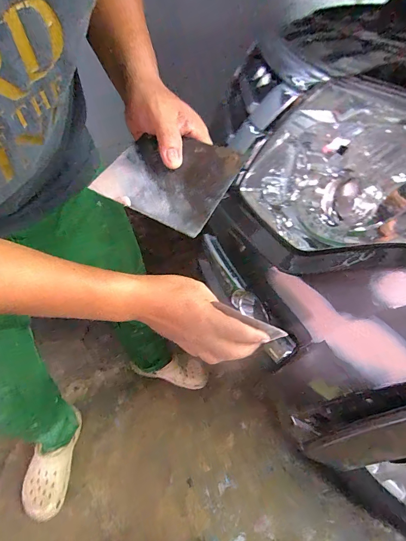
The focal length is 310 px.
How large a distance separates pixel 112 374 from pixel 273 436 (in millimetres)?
595

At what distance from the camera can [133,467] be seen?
941mm

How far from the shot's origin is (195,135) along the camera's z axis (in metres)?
0.312

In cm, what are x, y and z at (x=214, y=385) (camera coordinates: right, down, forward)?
(4.0, 41.3, 110.8)

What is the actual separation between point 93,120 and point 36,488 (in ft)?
3.095

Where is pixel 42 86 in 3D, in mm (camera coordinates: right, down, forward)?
(-137, -157, 264)

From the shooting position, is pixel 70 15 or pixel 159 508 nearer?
pixel 70 15

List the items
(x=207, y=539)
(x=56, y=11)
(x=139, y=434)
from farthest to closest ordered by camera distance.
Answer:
(x=139, y=434) → (x=207, y=539) → (x=56, y=11)

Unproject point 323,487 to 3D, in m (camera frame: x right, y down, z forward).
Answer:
(0.366, 0.662, 0.943)

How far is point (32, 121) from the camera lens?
277 mm

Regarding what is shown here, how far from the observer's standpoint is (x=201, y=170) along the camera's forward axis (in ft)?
0.965

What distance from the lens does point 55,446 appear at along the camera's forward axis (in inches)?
34.47

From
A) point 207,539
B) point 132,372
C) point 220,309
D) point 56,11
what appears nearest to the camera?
point 56,11

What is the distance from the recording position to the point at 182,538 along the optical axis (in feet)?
2.684

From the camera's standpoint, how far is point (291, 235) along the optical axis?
58.4cm

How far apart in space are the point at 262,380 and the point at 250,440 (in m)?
0.200

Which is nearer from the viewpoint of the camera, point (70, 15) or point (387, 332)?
point (70, 15)

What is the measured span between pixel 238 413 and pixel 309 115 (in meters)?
0.925

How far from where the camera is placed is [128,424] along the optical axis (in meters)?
1.029

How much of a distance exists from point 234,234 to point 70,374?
2.771 ft

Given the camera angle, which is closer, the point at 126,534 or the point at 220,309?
the point at 220,309

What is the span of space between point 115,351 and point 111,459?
1.185ft

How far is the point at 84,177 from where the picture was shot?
0.518 meters
